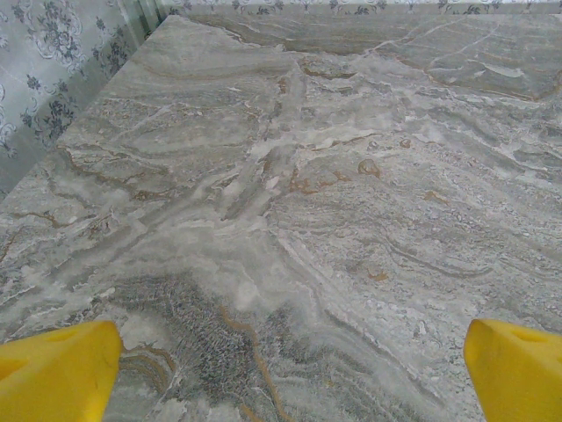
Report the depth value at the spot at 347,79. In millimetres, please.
281
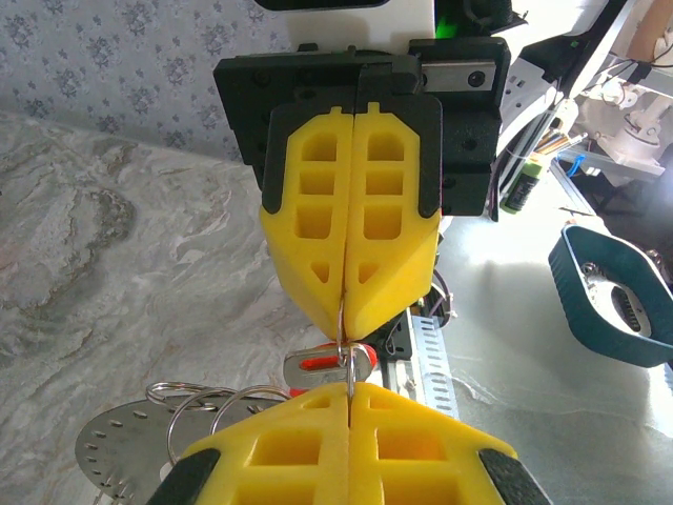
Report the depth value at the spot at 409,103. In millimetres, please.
125
